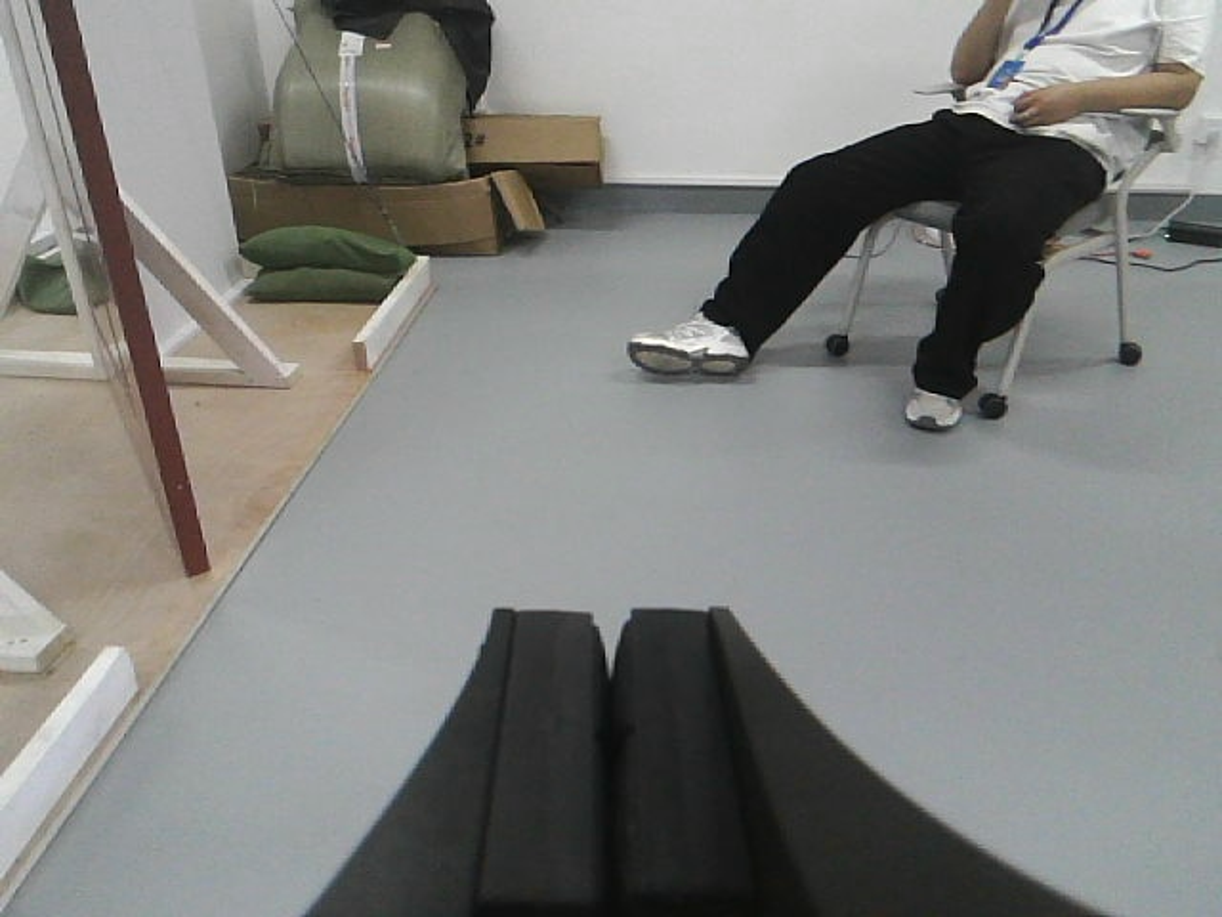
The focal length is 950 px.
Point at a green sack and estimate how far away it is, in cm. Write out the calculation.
Pixel: (291, 247)
Endpoints: (241, 244), (413, 253)
Size in pixels = √((413 - 241)² + (253 - 244)²) = 172 px
Actual size ≈ 47.2 cm
Distance = focal length · actual size / size in pixels = 950 · 47.2 / 172 = 260.7 cm
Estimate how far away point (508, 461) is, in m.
1.958
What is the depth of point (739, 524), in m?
1.756
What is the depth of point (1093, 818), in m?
1.190
